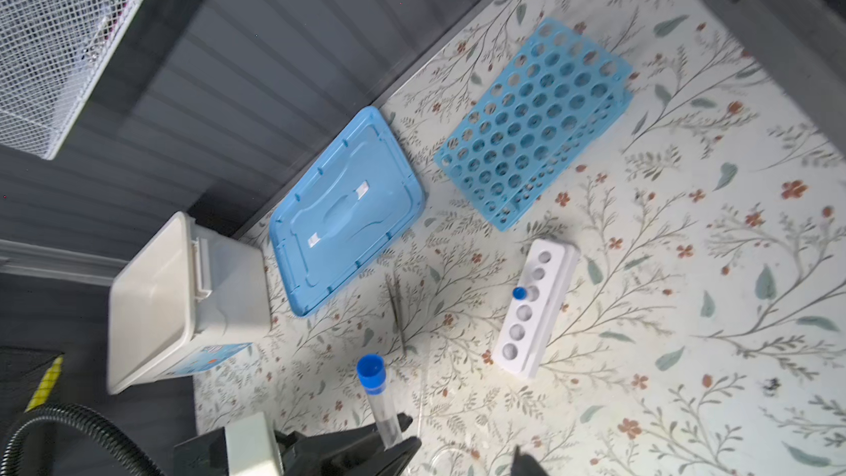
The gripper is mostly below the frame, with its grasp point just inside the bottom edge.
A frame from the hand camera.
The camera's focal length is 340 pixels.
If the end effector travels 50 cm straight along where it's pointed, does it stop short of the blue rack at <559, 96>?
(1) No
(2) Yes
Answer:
(1)
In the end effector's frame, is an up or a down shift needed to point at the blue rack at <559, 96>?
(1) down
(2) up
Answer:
(2)
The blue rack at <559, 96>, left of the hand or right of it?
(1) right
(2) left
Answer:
(1)
